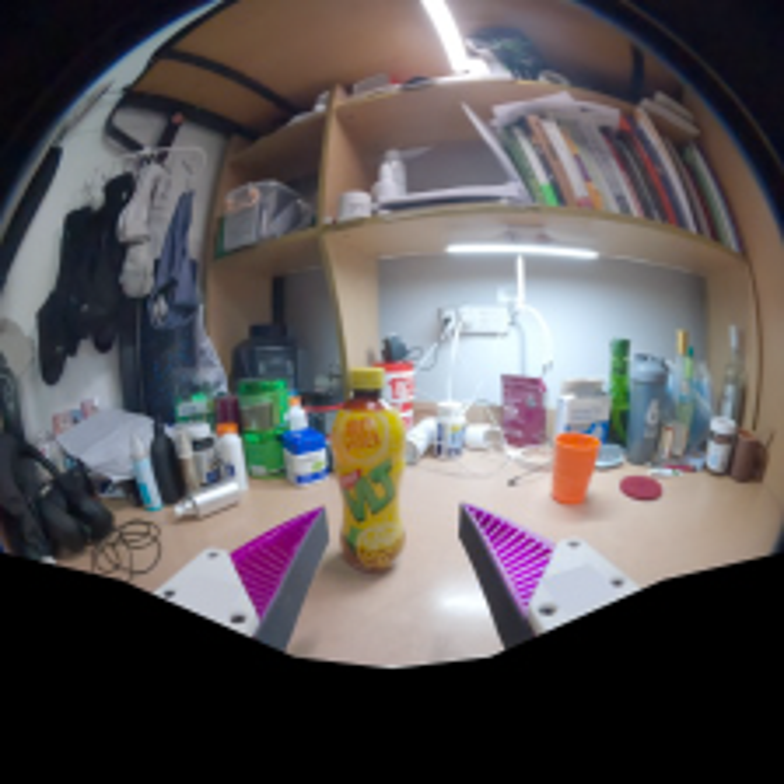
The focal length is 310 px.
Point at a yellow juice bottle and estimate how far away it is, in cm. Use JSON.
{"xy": [369, 484], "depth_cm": 25.5}
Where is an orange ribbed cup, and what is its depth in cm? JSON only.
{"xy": [579, 467], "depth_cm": 36.5}
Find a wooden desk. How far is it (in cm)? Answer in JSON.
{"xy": [404, 603], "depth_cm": 23.2}
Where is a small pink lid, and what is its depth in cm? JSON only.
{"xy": [642, 488], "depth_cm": 36.1}
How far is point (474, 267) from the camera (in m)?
0.790
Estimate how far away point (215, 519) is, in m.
0.351
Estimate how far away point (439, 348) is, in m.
0.856
